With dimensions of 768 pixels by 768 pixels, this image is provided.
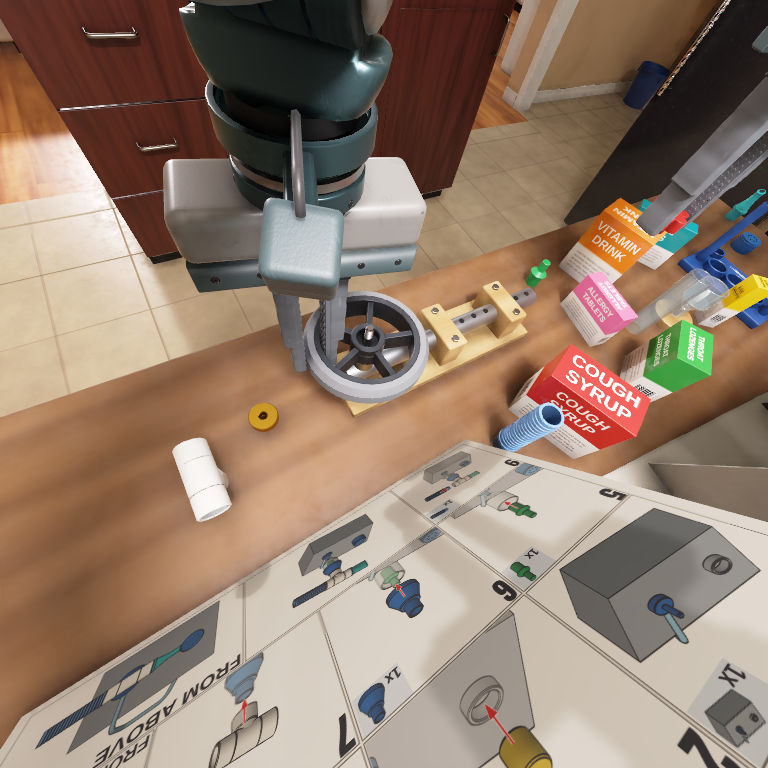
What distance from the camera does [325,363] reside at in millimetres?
296

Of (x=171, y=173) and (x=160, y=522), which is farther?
(x=160, y=522)

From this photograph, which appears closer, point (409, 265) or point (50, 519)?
point (409, 265)

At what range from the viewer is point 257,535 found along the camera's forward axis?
31.0 centimetres

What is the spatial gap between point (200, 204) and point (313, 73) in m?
0.073

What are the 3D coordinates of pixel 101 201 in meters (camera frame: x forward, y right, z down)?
(1.577, -1.365, -0.882)

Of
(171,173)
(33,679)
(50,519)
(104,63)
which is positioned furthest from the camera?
(104,63)

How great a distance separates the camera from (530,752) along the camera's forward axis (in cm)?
11.7

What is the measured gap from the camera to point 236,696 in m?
0.183

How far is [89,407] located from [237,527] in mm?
201

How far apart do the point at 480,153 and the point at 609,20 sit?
5.303 feet

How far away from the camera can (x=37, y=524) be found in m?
0.287

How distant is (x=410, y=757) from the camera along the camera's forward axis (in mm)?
129

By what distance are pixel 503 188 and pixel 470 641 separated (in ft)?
8.444

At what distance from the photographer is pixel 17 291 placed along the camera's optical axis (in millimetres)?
1302

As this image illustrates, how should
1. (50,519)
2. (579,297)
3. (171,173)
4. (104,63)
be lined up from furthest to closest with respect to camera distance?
1. (104,63)
2. (579,297)
3. (50,519)
4. (171,173)

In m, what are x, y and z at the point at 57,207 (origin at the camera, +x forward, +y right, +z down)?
(1.519, -1.520, -0.822)

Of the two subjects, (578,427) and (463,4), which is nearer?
(578,427)

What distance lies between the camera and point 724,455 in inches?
17.01

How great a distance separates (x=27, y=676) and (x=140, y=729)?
143mm

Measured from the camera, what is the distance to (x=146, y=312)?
135.1 cm

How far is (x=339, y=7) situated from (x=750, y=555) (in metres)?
0.265

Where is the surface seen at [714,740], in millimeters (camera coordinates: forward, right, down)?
(104, 105, 114)
